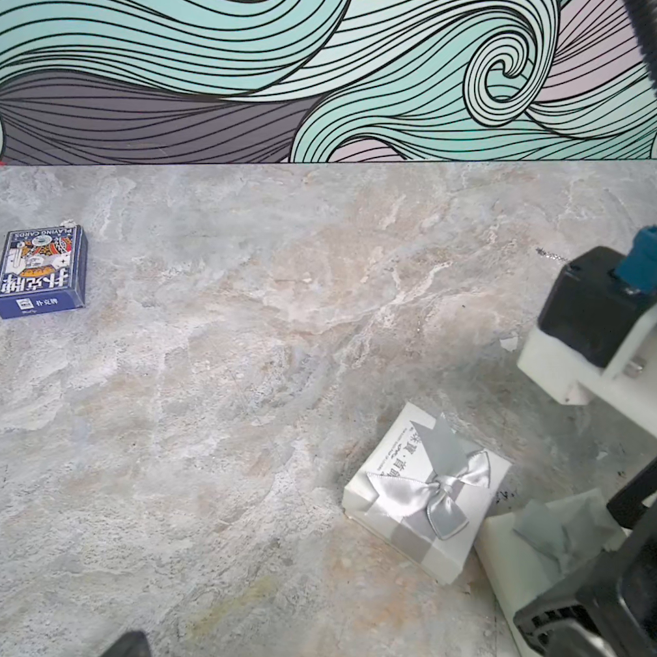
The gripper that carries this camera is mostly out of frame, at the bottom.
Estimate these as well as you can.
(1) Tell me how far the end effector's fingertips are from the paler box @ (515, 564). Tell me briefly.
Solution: 171 mm, roughly.
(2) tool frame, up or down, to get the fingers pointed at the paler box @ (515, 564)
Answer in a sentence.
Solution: Go down.
